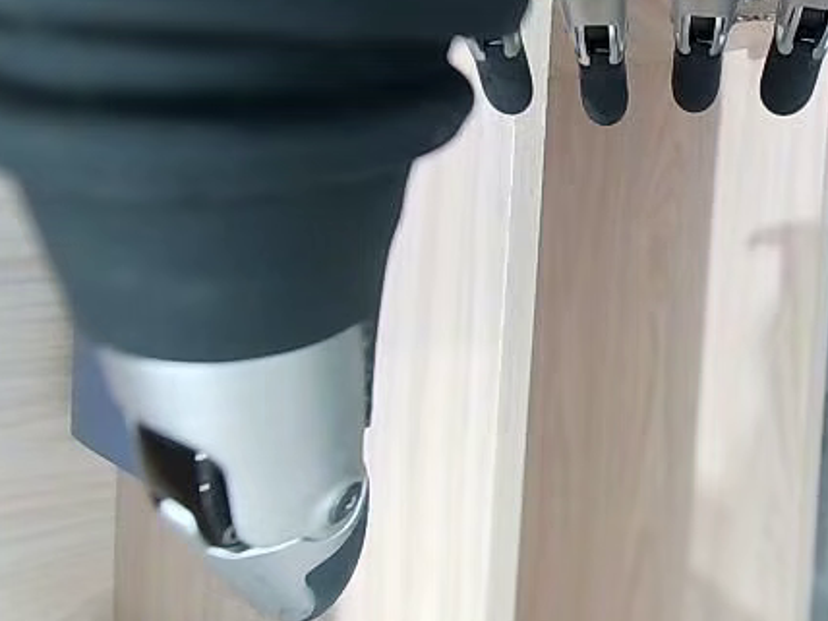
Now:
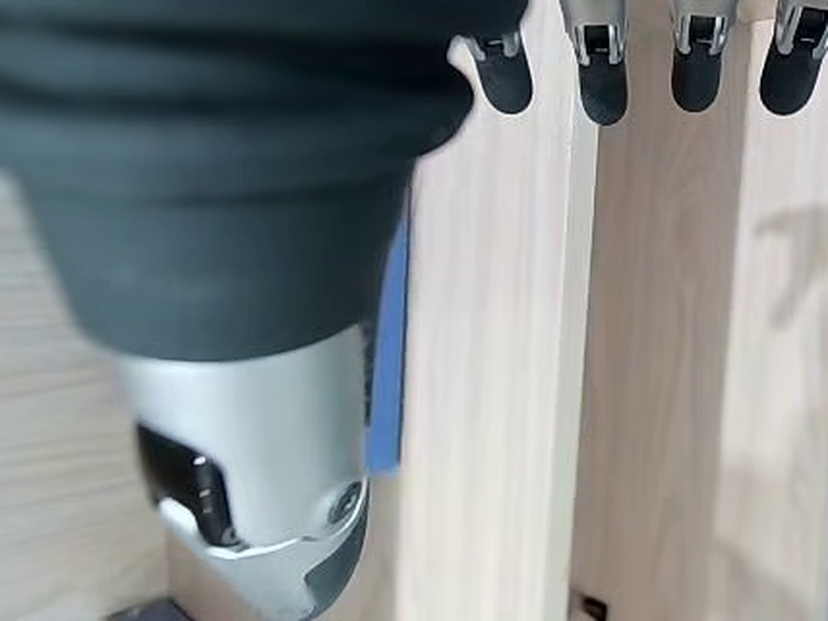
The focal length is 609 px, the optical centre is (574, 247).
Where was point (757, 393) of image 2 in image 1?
[731, 423]
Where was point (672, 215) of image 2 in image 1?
[645, 242]
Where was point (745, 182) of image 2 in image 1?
[717, 210]
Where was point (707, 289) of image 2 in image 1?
[680, 317]
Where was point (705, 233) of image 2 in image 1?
[678, 260]
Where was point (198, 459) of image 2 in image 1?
on the gripper
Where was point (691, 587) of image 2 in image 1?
out of view
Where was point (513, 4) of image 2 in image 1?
on the gripper
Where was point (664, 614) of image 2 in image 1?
out of view
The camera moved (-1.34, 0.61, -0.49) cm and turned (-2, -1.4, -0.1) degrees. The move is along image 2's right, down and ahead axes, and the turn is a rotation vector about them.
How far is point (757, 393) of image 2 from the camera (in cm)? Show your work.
In image 1: (731, 423)
Lens distortion: small
Corrected for the turn = (731, 423) rotated by (2, 1.4, 0.1) degrees = (745, 402)
Disparity in x = 745 - 757 = -12 px
Pixels from centre = 745 - 574 = 171 px
Depth = (focal length · move right - pixels from centre · move ahead) / disparity = (609 · (-1.34) - 171 · (-0.49)) / (-12) = (-816.06 - (-83.79)) / (-12) = -732.27 / (-12) = 61.0 cm
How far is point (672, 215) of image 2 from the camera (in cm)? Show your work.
In image 1: (645, 242)
Lens distortion: small
Corrected for the turn = (645, 242) rotated by (2, 1.4, 0.1) degrees = (660, 221)
Disparity in x = 660 - 672 = -12 px
Pixels from centre = 660 - 574 = 86 px
Depth = (focal length · move right - pixels from centre · move ahead) / disparity = (609 · (-1.34) - 86 · (-0.49)) / (-12) = (-816.06 - (-42.14)) / (-12) = -773.92 / (-12) = 64.5 cm
